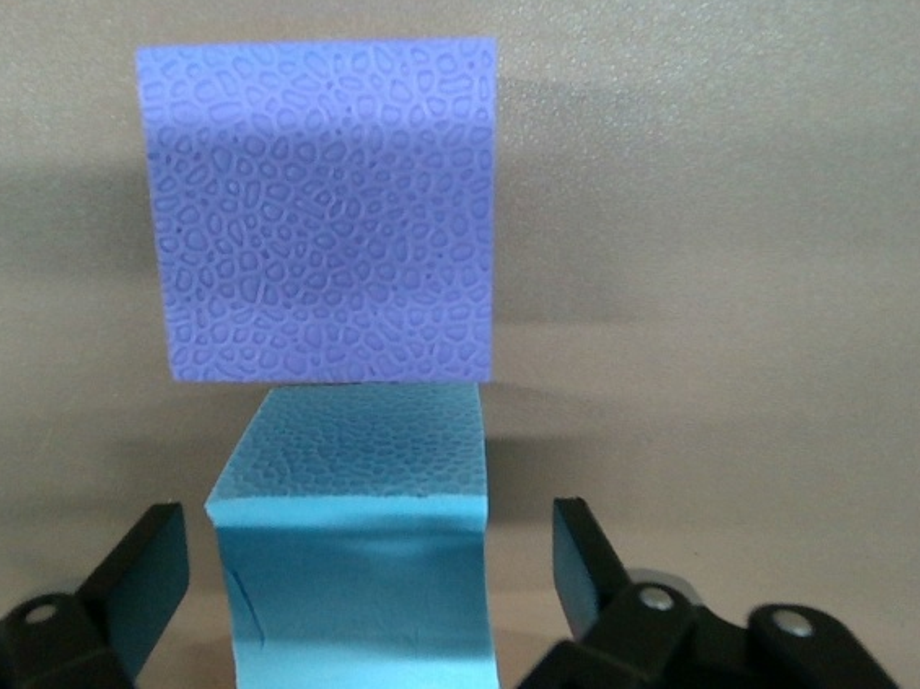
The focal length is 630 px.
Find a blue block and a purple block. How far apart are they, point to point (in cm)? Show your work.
Blue block: at (347, 505), depth ≈ 12.1 cm
Purple block: at (321, 171), depth ≈ 10.5 cm
Offset across the image ≈ 6.1 cm
Depth offset = 12.1 − 10.5 = 1.6 cm
Total distance = √(offset across the image² + depth offset²) = √(6.1² + 1.6²) = 6.3 cm
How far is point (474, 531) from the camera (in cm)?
11.9
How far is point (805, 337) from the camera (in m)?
0.169
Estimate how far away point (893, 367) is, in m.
0.170
